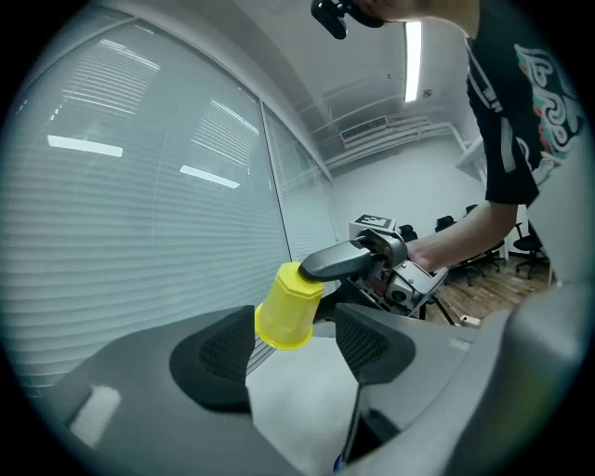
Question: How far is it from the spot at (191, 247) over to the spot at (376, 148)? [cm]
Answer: Around 311.5 centimeters

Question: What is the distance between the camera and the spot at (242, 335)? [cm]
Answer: Around 6.8 centimeters

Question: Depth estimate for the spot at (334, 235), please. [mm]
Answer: Around 1611 millimeters

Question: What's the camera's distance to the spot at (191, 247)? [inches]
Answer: Around 12.3 inches

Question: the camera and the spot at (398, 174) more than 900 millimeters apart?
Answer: Yes

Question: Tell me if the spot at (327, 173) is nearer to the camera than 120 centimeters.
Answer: No

